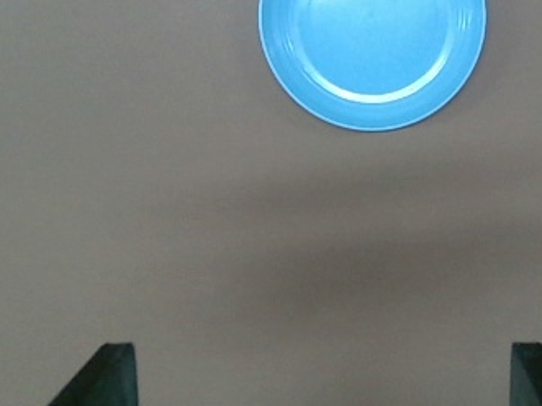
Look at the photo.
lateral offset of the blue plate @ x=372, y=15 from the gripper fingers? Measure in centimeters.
It's 1.6 cm to the right.
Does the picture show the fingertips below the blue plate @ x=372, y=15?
Yes.
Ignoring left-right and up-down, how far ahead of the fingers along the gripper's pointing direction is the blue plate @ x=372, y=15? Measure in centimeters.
The blue plate @ x=372, y=15 is 41.3 cm ahead.
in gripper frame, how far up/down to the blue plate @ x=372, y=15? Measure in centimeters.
Go 11.7 cm up.
